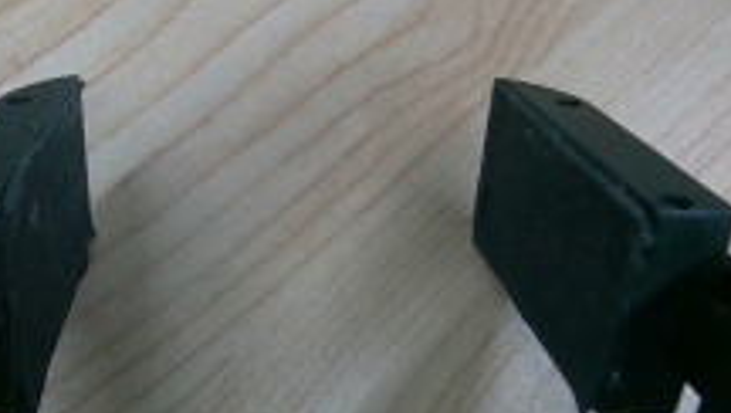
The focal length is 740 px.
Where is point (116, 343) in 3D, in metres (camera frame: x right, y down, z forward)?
(-0.034, 0.019, 0.098)

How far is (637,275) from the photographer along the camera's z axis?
72 millimetres

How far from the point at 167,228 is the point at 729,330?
0.228 ft

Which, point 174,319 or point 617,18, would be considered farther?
point 617,18

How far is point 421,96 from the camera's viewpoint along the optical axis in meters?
0.121

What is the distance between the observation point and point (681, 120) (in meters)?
0.127

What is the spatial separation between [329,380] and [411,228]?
0.084 feet

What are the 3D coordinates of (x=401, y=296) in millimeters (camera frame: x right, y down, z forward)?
(4, 13, 107)

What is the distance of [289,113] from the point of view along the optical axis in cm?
11.6

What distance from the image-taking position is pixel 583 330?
0.258ft

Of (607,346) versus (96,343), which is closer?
(607,346)

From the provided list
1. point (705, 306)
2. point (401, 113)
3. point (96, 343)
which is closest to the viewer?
point (705, 306)

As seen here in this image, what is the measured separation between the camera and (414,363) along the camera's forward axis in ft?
0.342

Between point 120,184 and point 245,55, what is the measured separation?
3.0 cm

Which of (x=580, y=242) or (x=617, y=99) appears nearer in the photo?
(x=580, y=242)

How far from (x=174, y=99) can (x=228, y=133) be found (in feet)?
0.035

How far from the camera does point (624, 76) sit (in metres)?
0.129

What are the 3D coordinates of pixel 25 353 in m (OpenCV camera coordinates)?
(-0.035, 0.015, 0.072)

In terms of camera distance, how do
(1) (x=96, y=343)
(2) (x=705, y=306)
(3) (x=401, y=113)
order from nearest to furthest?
(2) (x=705, y=306)
(1) (x=96, y=343)
(3) (x=401, y=113)

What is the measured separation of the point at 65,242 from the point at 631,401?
0.206ft

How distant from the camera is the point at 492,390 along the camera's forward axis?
105mm

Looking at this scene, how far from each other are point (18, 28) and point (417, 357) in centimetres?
8.1

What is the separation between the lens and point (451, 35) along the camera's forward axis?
12.6cm
